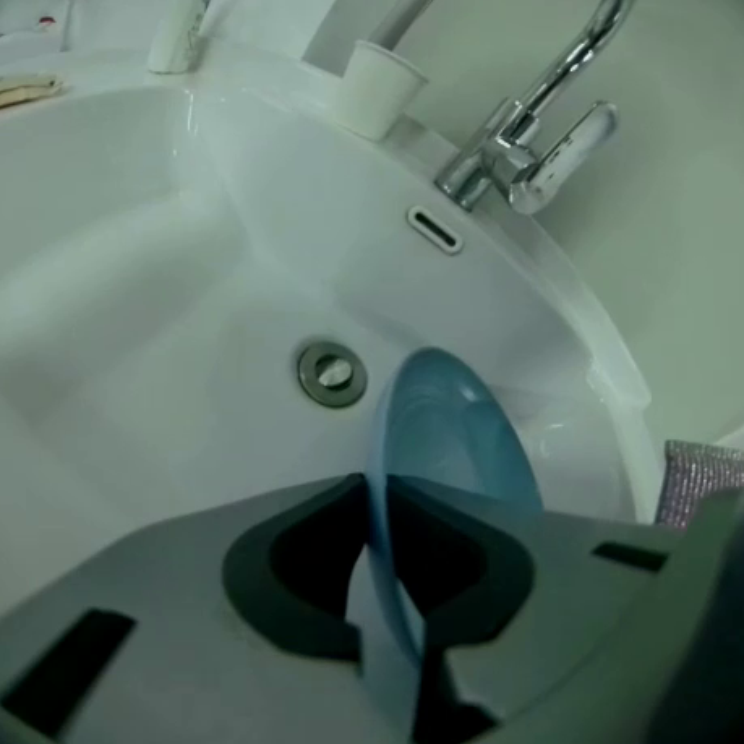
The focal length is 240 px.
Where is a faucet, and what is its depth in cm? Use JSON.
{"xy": [500, 156], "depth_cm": 15.2}
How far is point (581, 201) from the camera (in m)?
0.29
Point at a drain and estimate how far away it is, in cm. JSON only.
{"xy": [331, 372], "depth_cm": 21.4}
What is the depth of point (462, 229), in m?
0.18
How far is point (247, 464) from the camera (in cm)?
15.4
